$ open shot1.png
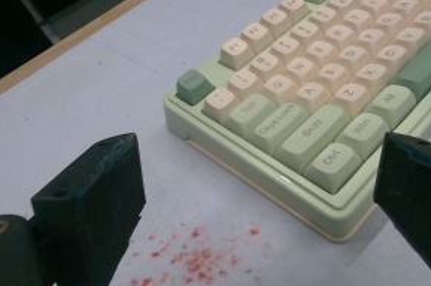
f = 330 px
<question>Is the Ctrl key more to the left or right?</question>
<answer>right</answer>
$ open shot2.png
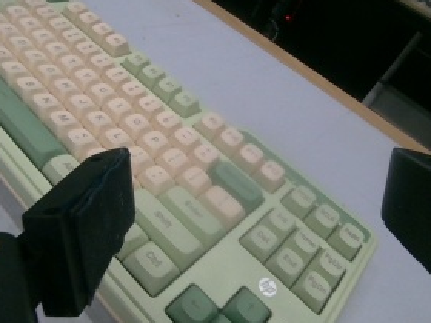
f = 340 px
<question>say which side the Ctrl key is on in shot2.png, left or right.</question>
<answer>left</answer>
